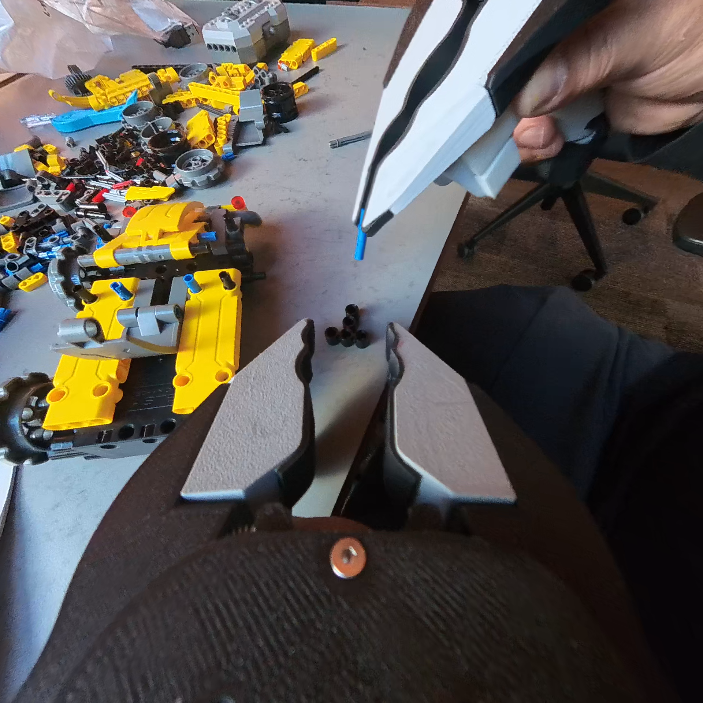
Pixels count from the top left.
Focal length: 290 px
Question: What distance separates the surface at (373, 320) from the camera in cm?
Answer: Looks like 16.8 cm.

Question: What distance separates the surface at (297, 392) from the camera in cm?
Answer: Looks like 9.0 cm.

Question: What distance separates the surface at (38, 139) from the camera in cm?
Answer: Looks like 28.7 cm.

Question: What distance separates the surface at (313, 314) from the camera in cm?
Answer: Looks like 17.4 cm.

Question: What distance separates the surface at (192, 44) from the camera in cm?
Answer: Looks like 38.5 cm.

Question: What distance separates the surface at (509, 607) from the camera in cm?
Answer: Looks like 4.4 cm.

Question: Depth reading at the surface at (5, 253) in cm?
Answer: About 21.4 cm.

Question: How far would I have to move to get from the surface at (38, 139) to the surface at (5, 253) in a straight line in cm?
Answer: Roughly 16.3 cm in a straight line.

